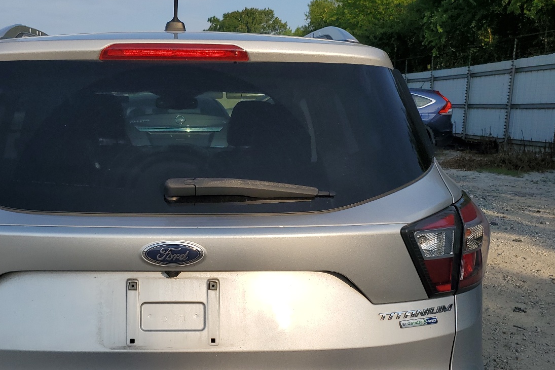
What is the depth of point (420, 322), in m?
1.415
